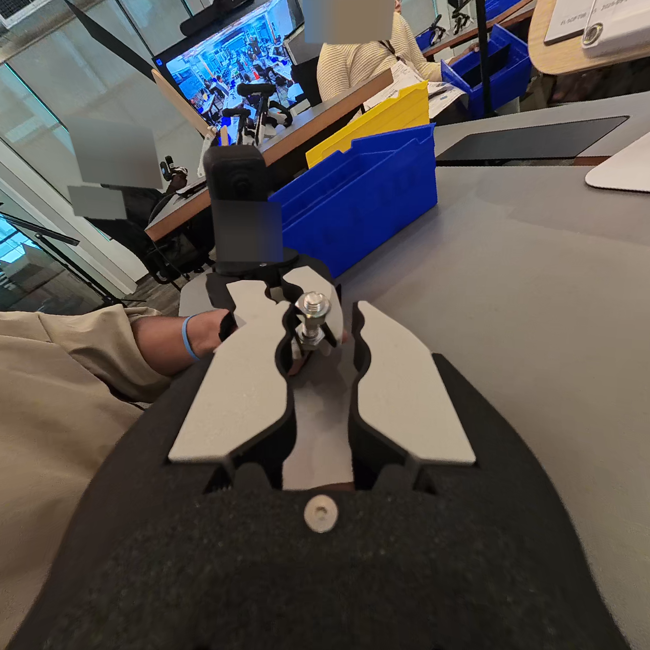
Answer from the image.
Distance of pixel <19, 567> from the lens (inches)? I'd estimate 7.5 inches.
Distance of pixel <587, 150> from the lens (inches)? I'd estimate 13.1 inches.
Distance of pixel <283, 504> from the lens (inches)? I'd estimate 2.0 inches.
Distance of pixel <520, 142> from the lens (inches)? I'd estimate 16.7 inches.
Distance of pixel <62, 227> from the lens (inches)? I'd estimate 148.5 inches.
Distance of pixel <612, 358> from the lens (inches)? I'd estimate 6.8 inches.
